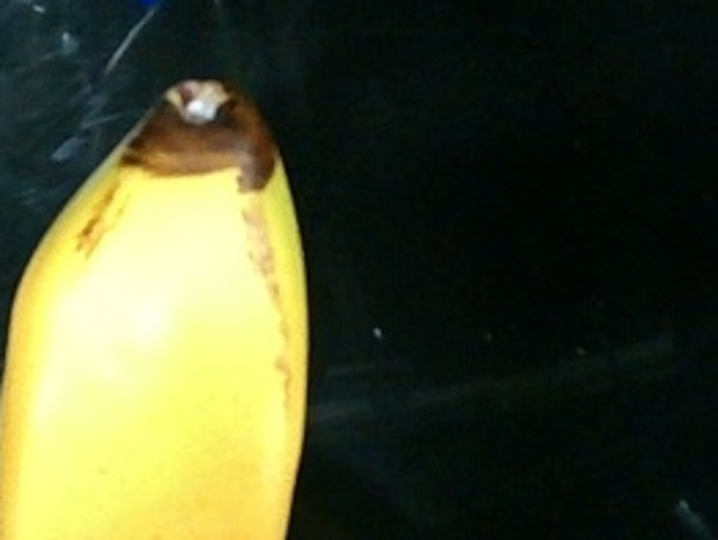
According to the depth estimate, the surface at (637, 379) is 207 millimetres from the camera.
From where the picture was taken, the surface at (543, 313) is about 197 millimetres away.
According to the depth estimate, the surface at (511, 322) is 197 millimetres from the camera.
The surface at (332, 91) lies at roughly 175 millimetres from the camera.
